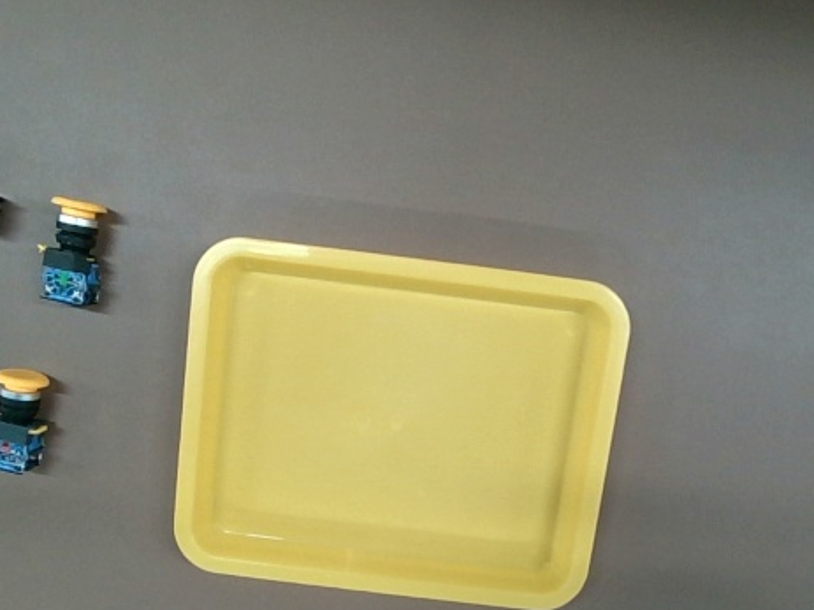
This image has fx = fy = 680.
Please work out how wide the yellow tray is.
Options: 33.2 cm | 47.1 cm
33.2 cm
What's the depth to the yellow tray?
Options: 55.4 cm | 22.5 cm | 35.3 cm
55.4 cm
